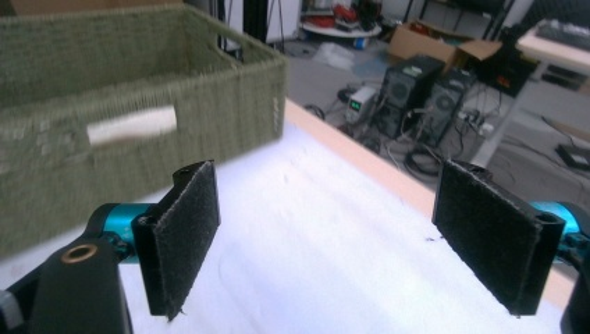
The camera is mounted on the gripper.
Which of point (477, 88) or point (208, 283) is the shorter distance from the camera?
point (208, 283)
Who is nearer to the camera, point (433, 48) or point (516, 171)?
point (516, 171)
Taking depth into account, what's the distance between point (208, 283) and point (516, 171)? A rough figure will do.
72in
Who's farther from the camera here, point (212, 247) or point (294, 319)?
point (212, 247)
How much distance separates the camera from point (86, 85)? A rough figure will do.
18in
From point (477, 88), how far is point (433, 48)? A rough figure will do.
20in
In the actual world, point (294, 319) is how far from point (212, 247)? A rough figure will do.
4in
